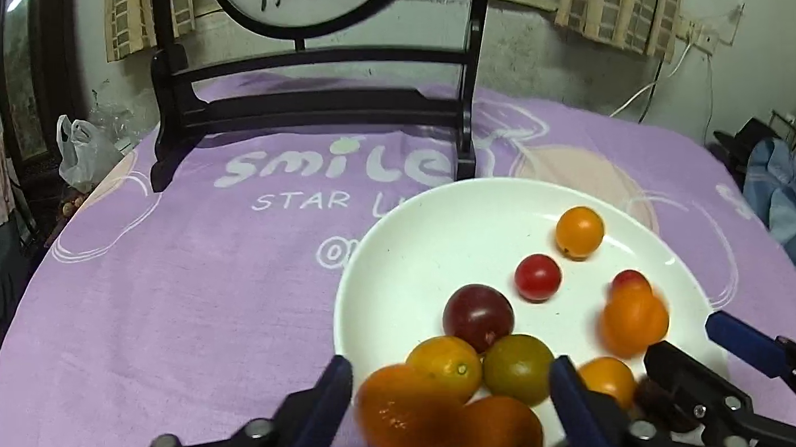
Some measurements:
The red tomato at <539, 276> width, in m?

Close to 0.030 metres.

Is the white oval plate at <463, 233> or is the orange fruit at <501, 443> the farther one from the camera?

The white oval plate, I'd say.

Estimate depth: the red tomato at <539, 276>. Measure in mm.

215 millimetres or so.

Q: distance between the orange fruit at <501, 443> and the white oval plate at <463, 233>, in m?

Somewhere around 0.161 metres.

